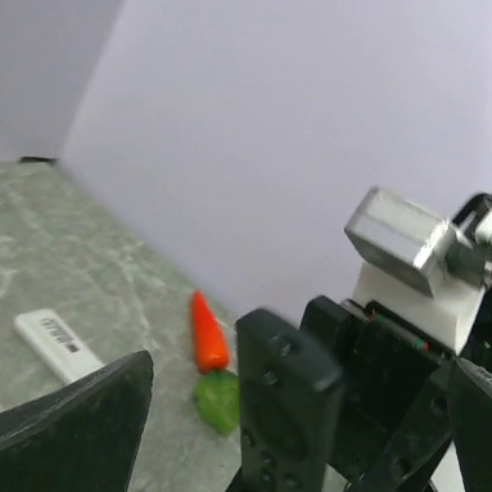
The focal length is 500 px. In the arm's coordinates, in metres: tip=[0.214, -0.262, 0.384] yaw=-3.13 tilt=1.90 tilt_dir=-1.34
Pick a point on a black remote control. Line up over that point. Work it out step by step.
Black remote control: at (285, 420)
Where the gripper would land: (299, 367)
Error right in the picture ~ 0.008 m (measured in the arm's xy plane; from this camera angle, the point appears left of the landing spot)
Error up in the picture ~ 0.002 m
Picture right, in the arm's axes = (cos(yaw), sin(yaw)) = (cos(-3.13), sin(-3.13)) = (-1.000, -0.012)
Picture up, in the arm's axes = (-sin(yaw), cos(yaw)) = (0.012, -1.000)
Move = error right * picture right + error up * picture up = 0.008 * (-1.000, -0.012) + 0.002 * (0.012, -1.000) = (-0.008, -0.002) m
Goal = tip + move = (0.214, -0.262) + (-0.008, -0.002) = (0.206, -0.264) m
Length of the move = sqrt((-0.008)**2 + (-0.002)**2) = 0.008 m
Lined up to begin with (within 0.02 m)? 0.008 < 0.02, so yes
